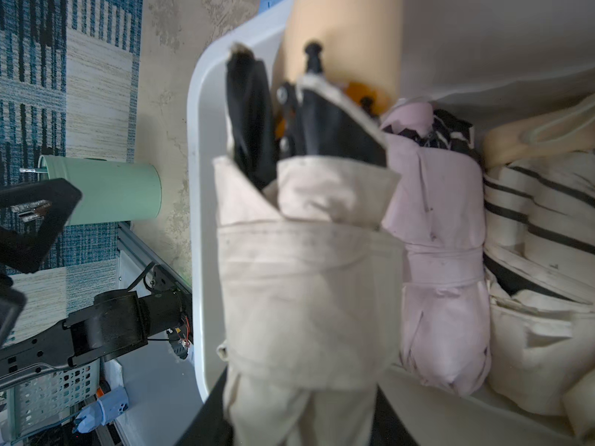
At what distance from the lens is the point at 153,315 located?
409 millimetres

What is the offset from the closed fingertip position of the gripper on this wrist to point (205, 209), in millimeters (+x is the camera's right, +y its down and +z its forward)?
(-58, -58, 61)

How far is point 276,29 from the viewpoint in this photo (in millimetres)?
110

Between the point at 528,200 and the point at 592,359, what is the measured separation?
80mm

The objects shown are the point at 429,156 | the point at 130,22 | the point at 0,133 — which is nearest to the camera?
the point at 429,156

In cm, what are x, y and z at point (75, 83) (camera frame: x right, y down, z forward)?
(-44.7, -26.2, 50.1)

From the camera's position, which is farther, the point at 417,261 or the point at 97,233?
the point at 97,233

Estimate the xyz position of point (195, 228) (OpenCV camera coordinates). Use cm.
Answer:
(-6.5, 0.3, 15.9)

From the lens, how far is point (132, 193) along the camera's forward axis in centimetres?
45.5

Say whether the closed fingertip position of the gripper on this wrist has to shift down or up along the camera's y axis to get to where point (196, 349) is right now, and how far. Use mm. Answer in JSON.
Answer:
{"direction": "down", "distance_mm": 28}

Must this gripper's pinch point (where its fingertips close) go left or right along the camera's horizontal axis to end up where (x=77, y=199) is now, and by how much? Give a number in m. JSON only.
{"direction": "left", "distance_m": 0.147}

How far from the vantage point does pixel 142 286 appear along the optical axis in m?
0.546

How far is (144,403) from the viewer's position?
60.4 centimetres

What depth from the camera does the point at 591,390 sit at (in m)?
0.120

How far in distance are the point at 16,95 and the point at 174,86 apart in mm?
292

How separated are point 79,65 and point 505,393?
76.5cm

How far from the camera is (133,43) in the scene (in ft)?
1.802

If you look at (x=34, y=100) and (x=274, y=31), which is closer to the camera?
(x=274, y=31)

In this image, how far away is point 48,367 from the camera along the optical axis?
0.323 m

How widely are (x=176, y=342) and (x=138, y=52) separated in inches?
23.15

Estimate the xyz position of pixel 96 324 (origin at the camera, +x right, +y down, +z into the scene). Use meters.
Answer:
(-0.276, 0.129, 0.344)

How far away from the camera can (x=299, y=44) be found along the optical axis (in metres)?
0.066

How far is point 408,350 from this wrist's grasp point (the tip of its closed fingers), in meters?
0.101

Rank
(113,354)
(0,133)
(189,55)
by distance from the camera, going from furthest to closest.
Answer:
(0,133) → (189,55) → (113,354)

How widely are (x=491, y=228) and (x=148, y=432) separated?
80.3 centimetres

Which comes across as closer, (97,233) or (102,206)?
(102,206)

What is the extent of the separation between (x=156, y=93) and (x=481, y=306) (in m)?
0.574
